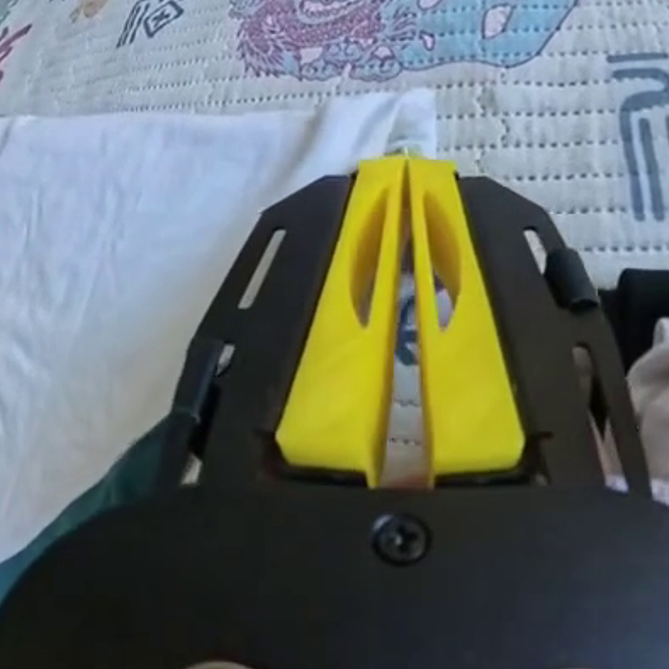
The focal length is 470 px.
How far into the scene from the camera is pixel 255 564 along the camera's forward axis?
0.055 metres

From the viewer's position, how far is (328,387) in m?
0.074

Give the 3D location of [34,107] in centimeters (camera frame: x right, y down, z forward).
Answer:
(-24.9, -15.8, 31.5)

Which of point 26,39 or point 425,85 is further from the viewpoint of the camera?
point 26,39

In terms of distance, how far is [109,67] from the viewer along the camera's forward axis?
280mm

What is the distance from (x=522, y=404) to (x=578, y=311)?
0.068ft

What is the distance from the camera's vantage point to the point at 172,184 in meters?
0.213

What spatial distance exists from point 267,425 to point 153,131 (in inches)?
8.00

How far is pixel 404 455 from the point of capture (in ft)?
0.558

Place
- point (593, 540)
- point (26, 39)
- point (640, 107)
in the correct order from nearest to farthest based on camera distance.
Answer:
point (593, 540) → point (640, 107) → point (26, 39)

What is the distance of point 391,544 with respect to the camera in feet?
0.192

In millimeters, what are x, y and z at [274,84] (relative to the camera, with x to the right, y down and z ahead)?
(-34, -123, 216)

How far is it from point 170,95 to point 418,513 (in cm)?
26.5

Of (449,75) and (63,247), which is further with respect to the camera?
(63,247)

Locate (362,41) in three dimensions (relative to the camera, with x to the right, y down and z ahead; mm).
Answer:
(11, -140, 199)

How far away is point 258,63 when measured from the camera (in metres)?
0.222

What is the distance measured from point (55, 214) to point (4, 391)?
99 millimetres

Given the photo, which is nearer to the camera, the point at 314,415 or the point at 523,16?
the point at 314,415

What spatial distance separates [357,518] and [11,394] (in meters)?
0.246

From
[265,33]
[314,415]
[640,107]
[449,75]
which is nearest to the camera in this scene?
[314,415]

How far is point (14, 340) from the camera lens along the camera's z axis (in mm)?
236

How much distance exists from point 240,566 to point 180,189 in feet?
0.629

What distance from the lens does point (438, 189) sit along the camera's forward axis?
0.098 m
